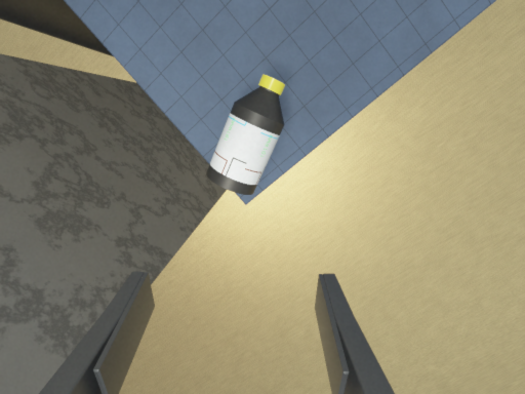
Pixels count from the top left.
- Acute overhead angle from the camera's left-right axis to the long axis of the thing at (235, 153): 66 deg
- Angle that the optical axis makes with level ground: 74 deg
